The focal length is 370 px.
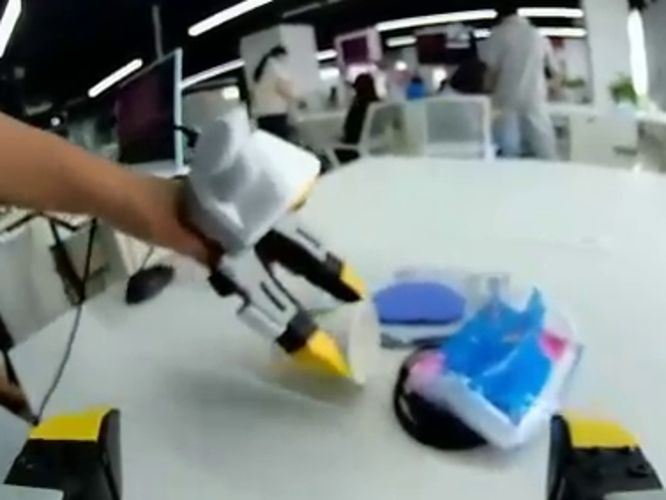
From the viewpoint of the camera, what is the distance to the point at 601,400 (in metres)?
0.230

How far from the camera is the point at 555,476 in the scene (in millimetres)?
69

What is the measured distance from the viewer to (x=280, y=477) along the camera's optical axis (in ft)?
0.758

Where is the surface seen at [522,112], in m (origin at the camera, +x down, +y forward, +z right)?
(-0.969, 2.272, 1.329)

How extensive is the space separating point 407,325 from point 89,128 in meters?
5.879

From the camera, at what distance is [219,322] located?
1.441ft

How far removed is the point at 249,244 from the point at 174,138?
525 millimetres

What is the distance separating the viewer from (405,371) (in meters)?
0.304

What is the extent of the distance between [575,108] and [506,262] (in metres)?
2.935

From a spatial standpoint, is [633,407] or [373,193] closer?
[633,407]

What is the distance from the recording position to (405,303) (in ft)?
1.308

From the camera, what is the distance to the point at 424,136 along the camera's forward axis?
2.302 metres

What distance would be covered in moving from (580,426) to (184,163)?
726 millimetres

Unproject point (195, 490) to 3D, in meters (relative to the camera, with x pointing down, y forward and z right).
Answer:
(0.177, 0.222, -0.101)

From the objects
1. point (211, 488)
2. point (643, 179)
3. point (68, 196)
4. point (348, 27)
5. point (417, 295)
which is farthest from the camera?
point (348, 27)

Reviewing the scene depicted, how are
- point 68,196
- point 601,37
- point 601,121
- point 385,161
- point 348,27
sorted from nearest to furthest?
point 68,196
point 385,161
point 601,121
point 601,37
point 348,27

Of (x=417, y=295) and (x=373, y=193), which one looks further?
(x=373, y=193)

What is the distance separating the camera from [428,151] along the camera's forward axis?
231.6cm

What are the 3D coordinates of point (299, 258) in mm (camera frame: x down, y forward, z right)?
(7, 307, -27)

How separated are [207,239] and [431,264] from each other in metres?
0.337

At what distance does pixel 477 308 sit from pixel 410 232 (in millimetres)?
258

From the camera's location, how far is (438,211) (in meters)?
0.679

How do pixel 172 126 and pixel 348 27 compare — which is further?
pixel 348 27
